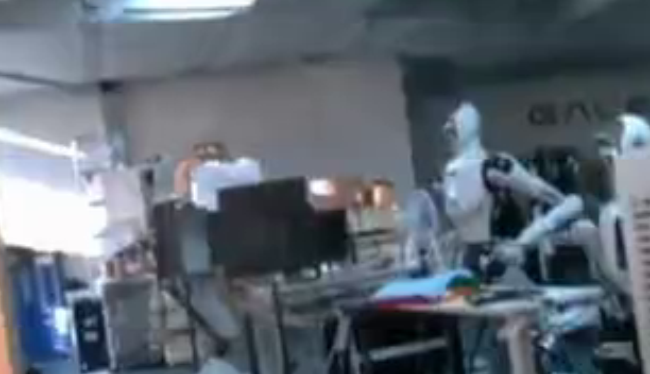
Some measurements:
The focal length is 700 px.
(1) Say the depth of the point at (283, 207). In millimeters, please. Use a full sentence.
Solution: The camera is separated from the point at (283, 207) by 2481 mm.
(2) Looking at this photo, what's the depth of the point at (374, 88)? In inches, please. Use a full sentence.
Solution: The depth of the point at (374, 88) is 306.7 in.
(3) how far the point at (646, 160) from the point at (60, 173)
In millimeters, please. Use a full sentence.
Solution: The point at (646, 160) and the point at (60, 173) are 6398 mm apart.
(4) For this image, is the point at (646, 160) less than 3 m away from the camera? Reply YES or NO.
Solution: YES
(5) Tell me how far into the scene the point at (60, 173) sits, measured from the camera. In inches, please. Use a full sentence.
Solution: The distance between the lens and the point at (60, 173) is 278.1 in.
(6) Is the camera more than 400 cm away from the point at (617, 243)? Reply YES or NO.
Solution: NO
